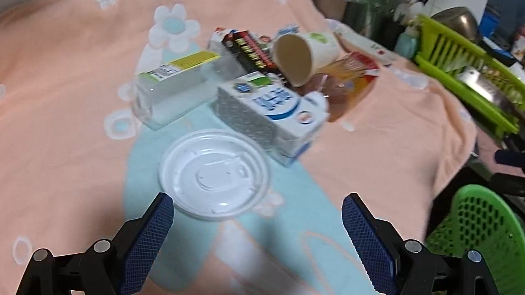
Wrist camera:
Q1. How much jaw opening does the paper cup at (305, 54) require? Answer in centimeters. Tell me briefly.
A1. Around 5.9 centimetres, I'd say.

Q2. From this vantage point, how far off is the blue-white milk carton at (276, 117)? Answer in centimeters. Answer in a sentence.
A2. The depth is 22.8 centimetres.

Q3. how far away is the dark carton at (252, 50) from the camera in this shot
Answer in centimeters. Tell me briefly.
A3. Estimated at 31.0 centimetres.

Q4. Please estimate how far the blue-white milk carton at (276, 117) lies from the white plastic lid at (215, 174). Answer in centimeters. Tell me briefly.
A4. Looks like 7.8 centimetres.

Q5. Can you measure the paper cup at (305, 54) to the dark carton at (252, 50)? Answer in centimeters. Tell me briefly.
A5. About 7.1 centimetres.

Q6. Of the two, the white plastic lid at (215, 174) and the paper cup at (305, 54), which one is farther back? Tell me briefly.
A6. Probably the paper cup.

